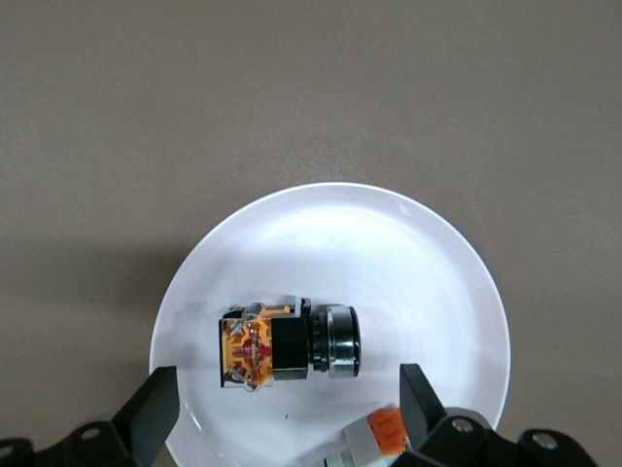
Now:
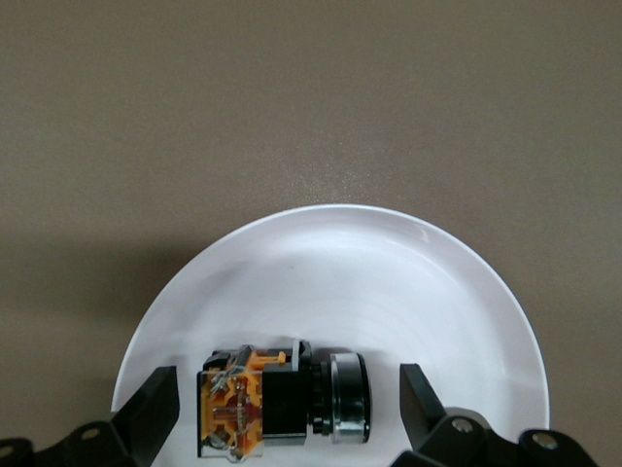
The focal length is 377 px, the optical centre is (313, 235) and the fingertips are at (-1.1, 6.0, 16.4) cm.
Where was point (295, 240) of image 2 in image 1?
[295, 214]
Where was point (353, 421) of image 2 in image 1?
[345, 358]
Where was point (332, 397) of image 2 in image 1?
[328, 340]
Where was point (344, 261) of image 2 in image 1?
[337, 231]
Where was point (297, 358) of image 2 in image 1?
[299, 310]
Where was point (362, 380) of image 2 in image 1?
[352, 326]
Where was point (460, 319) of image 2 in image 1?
[437, 280]
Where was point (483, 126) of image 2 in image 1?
[455, 115]
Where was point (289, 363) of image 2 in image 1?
[293, 313]
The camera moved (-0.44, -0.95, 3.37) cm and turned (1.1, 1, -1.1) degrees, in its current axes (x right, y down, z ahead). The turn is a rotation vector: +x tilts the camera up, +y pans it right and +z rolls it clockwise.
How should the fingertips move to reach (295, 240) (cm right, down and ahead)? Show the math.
In image 1: (295, 214)
Lens distortion: small
With the camera's turn undone = (295, 214) rotated by (-1.1, -1, 1.1) degrees = (289, 221)
Shift in y = 221 − 240 = -19 px
Pixels from centre = 221 − 235 = -14 px
Depth = (focal length × move down − pixels from centre × move ahead) ÷ shift = (377 × (-0.95) − (-14) × 3.37) ÷ (-19) = (-358.15 − (-47.18)) ÷ (-19) = -310.97 ÷ (-19) = 16.4 cm
Right of the camera = (x − centre x) × depth ÷ focal length = (295 − 313) × 16.4 ÷ 377 = -0.8 cm
Down from the camera = (y − centre y) × depth ÷ focal length = (240 − 235) × 16.4 ÷ 377 = 0.2 cm
Offset = (right, down, depth) − fingertips = (-0.8, 0.2, 16.4) − (-1.1, 6.0, 16.4) = (0.3, -5.8, 0.0) cm
Between the fingers? no
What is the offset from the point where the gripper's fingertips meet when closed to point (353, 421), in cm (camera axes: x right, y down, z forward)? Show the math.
In image 1: (345, 358)
Lens distortion: small
With the camera's turn undone = (345, 358) rotated by (-1.1, -1, 1.1) degrees = (336, 366)
Shift in y = 366 − 421 = -55 px
Pixels from centre = 366 − 235 = 131 px
Depth = (focal length × move down − pixels from centre × move ahead) ÷ shift = (377 × (-0.95) − 131 × 3.37) ÷ (-55) = (-358.15 − 441.47) ÷ (-55) = -799.62 ÷ (-55) = 14.5 cm
Right of the camera = (x − centre x) × depth ÷ focal length = (353 − 313) × 14.5 ÷ 377 = 1.5 cm
Down from the camera = (y − centre y) × depth ÷ focal length = (421 − 235) × 14.5 ÷ 377 = 7.2 cm
Offset = (right, down, depth) − fingertips = (1.5, 7.2, 14.5) − (-1.1, 6.0, 16.4) = (2.6, 1.2, -1.9) cm
Between the fingers? maybe
